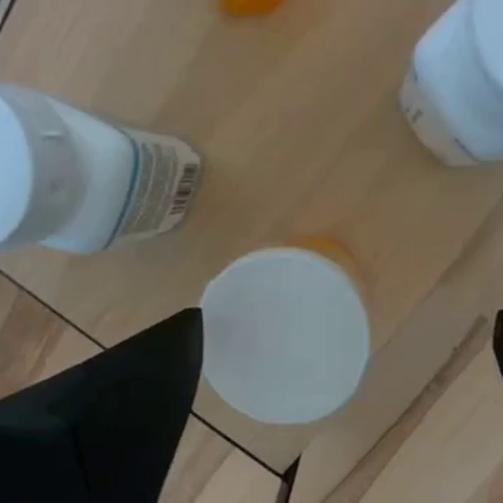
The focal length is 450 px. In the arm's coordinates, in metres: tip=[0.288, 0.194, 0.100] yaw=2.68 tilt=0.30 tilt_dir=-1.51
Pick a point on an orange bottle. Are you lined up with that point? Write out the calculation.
Orange bottle: pixel (284, 333)
Spot straight below the gripper: (359, 335)
Offset right in the image ≈ -0.018 m
Offset up in the image ≈ 0.001 m
Image right, in the arm's axes = (cos(yaw), sin(yaw)) = (cos(2.68), sin(2.68)) = (-0.895, 0.445)
Image up, in the arm's axes = (-sin(yaw), cos(yaw)) = (-0.445, -0.895)
Move = offset right · image right + offset up · image up = -0.018 · (-0.895, 0.445) + 0.001 · (-0.445, -0.895) = (0.016, -0.009) m
Target = tip + move = (0.288, 0.194) + (0.016, -0.009) = (0.304, 0.185) m
Length of the move = √(0.016² + (-0.009)²) = 0.018 m
Lined up (within 0.02 m)? 0.018 < 0.02, so yes
